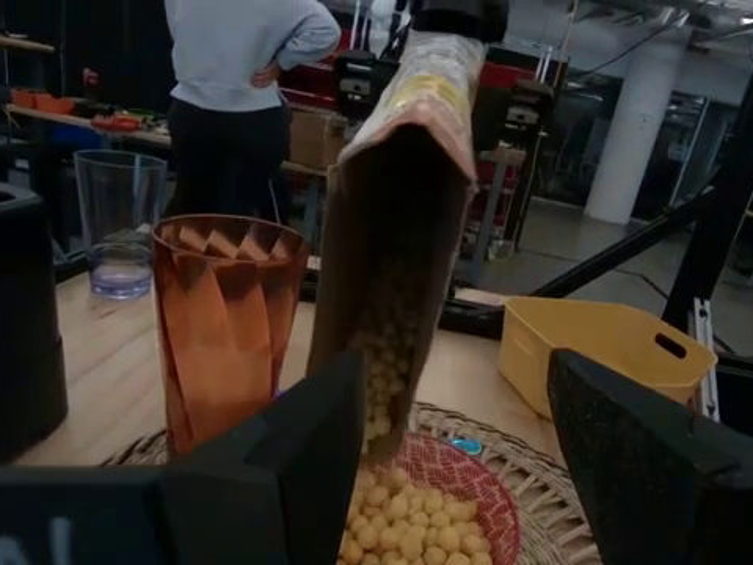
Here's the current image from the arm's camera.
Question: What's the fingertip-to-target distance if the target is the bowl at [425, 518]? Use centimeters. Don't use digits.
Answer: seventeen centimetres

